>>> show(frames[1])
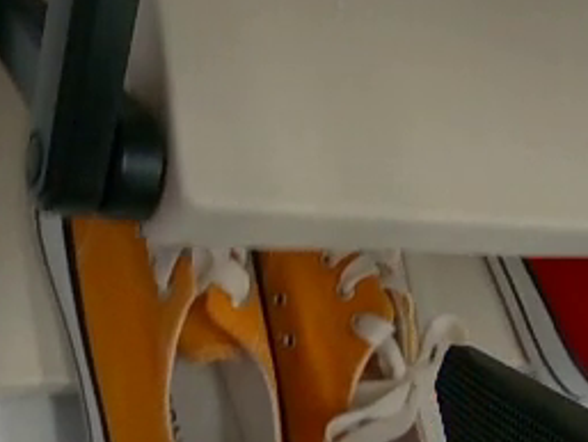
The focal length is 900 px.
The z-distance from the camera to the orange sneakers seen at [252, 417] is 0.36 m.
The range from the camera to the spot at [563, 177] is 0.26 m.
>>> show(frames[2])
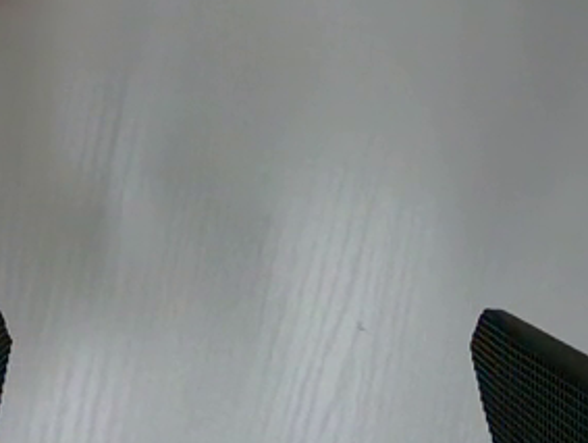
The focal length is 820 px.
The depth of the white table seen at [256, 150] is 0.26 m.
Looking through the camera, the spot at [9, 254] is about 0.24 m away.
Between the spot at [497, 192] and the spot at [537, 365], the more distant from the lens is the spot at [497, 192].
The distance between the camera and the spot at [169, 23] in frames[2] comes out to 0.25 m.
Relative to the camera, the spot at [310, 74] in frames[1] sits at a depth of 0.23 m.
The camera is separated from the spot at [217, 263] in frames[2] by 0.26 m.
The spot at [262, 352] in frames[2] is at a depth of 0.27 m.
